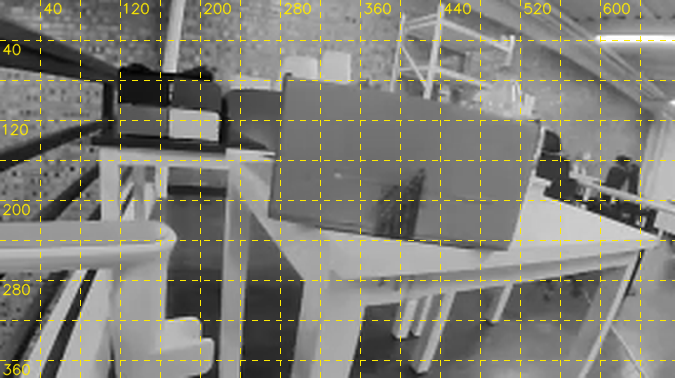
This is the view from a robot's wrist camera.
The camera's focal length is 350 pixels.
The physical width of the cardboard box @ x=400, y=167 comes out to 13 cm.
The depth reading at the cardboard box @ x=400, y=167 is 31 cm.
